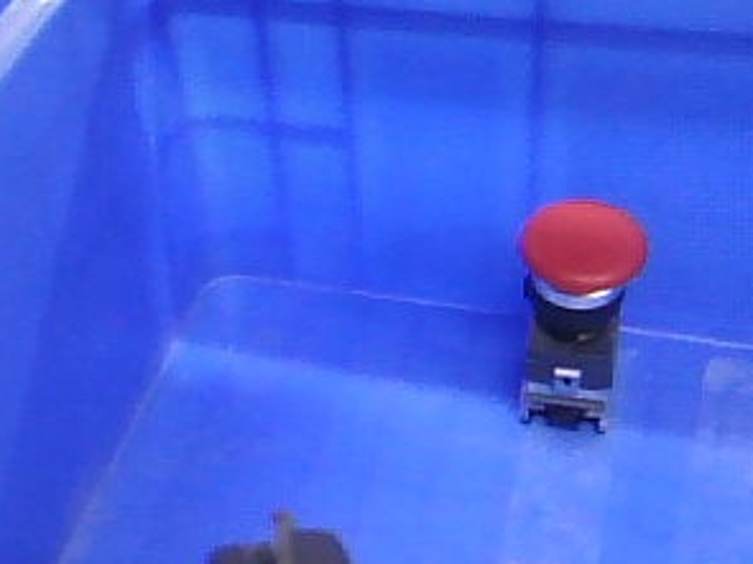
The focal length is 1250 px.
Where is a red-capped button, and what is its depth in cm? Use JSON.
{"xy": [580, 243], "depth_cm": 36.7}
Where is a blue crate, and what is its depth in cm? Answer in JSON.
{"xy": [172, 282], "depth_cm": 45.1}
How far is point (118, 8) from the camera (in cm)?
38.0
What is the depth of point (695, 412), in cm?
40.5
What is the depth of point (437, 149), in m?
0.404
